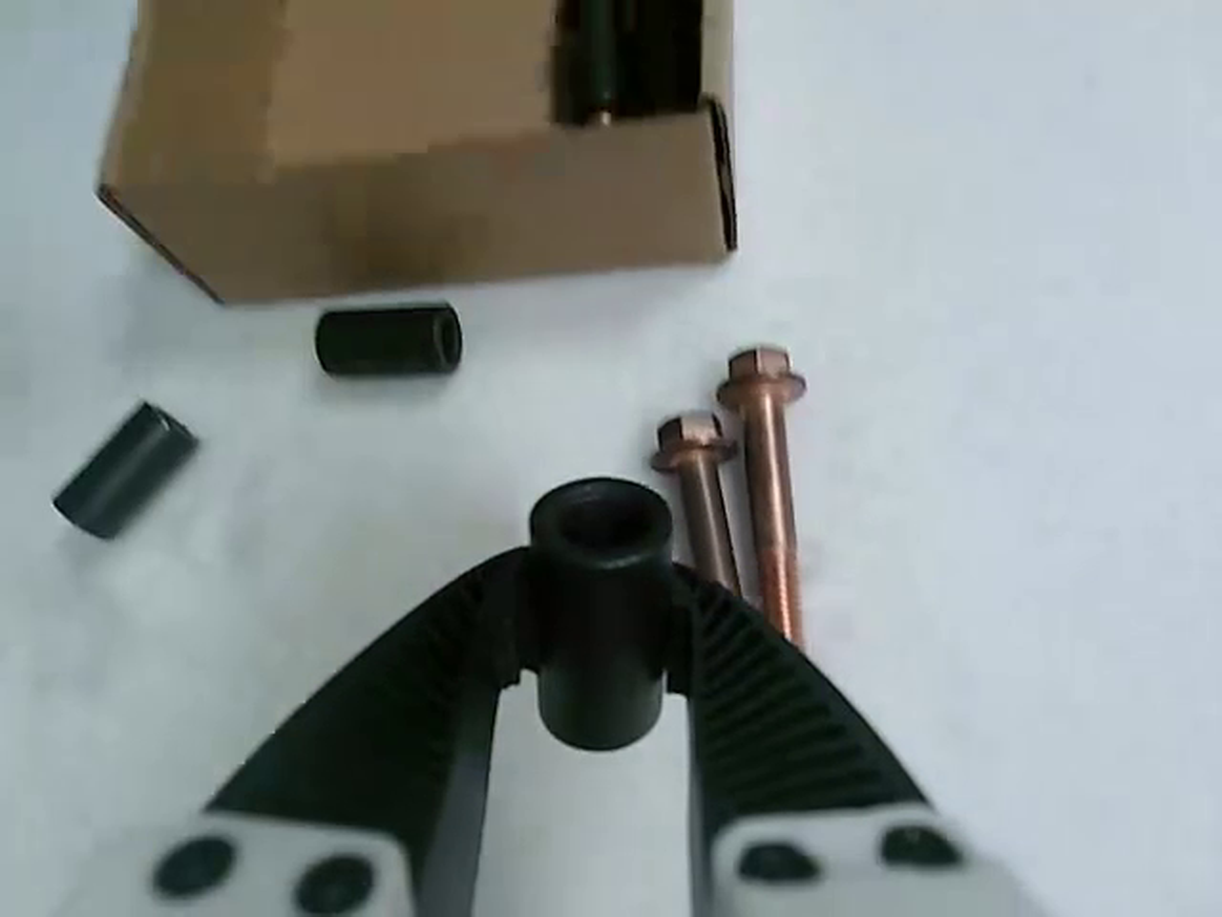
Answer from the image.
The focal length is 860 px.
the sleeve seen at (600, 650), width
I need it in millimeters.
Close to 20 mm.

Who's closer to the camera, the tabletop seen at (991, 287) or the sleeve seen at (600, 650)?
It looks like the sleeve is nearer.

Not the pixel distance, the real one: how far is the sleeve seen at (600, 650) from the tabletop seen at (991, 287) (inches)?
About 5.8 in apart.

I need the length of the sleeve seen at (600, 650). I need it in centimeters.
Roughly 4.3 cm.

